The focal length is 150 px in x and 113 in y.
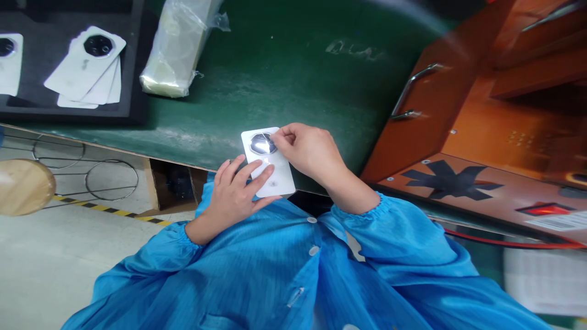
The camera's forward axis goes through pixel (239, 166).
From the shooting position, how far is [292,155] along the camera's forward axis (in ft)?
0.699

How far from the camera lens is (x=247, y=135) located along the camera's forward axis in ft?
0.898

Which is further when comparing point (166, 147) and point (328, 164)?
point (166, 147)

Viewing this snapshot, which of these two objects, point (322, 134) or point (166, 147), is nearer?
point (322, 134)

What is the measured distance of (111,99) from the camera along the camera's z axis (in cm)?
26.1

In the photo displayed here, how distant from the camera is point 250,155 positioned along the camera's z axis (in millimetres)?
276

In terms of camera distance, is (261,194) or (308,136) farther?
(261,194)

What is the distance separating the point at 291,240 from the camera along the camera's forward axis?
251mm

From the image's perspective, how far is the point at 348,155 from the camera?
0.273 metres

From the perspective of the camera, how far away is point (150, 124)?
28.2 cm

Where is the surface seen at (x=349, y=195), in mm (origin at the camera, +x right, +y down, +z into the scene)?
(145, 50, 194)

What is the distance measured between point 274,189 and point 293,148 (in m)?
0.110

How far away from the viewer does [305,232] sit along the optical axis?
0.274 m

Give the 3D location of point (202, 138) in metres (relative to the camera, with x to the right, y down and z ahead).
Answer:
(-0.070, -0.071, 0.277)

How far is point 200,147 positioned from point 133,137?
5.36 inches

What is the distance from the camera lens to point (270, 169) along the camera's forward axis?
26.6cm

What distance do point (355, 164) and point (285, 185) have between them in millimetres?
140

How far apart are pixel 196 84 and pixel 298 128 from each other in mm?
224

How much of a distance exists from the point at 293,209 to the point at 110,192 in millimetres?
1281

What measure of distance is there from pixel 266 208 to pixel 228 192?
0.470ft

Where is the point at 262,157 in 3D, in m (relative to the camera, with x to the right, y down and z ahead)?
(0.043, -0.024, 0.276)
